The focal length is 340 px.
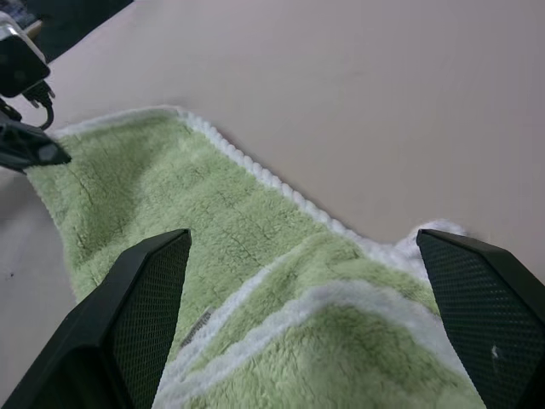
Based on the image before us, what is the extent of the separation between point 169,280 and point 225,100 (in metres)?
0.224

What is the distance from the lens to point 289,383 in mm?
117

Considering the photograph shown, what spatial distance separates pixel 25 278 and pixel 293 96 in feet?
0.755

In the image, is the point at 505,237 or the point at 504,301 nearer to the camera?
the point at 504,301

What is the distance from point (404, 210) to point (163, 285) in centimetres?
12.3

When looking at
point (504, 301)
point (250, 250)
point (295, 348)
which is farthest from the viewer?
point (250, 250)

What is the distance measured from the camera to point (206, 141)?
24.4 centimetres

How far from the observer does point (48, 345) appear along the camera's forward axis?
0.190 ft

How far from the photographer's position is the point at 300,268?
0.148 metres

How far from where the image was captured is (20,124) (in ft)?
0.771

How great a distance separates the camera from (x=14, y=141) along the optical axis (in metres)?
0.231

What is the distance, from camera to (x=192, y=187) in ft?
0.698

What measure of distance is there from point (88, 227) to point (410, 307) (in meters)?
0.191

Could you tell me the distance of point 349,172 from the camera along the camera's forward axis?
0.187 meters

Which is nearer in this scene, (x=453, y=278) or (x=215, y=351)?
(x=453, y=278)

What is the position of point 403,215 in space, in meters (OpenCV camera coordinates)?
(0.065, 0.005, 0.160)

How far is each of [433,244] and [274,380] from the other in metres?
0.073

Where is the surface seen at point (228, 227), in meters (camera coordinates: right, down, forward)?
(-0.021, 0.012, 0.182)

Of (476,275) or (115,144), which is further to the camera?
(115,144)

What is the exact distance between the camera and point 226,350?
0.447 ft

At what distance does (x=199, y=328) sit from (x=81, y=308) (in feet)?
0.303

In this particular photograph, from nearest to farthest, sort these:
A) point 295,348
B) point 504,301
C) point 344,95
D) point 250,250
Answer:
point 504,301, point 295,348, point 250,250, point 344,95

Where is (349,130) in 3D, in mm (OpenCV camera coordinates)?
(51, -46, 208)
